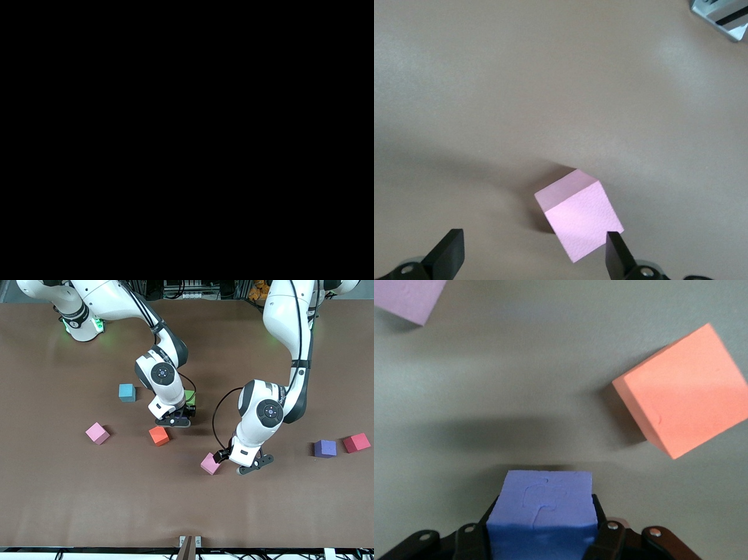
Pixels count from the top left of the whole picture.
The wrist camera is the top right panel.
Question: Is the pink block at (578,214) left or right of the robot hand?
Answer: Pretty sure it's right.

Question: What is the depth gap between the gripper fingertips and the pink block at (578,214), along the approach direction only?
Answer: Roughly 2.4 inches.

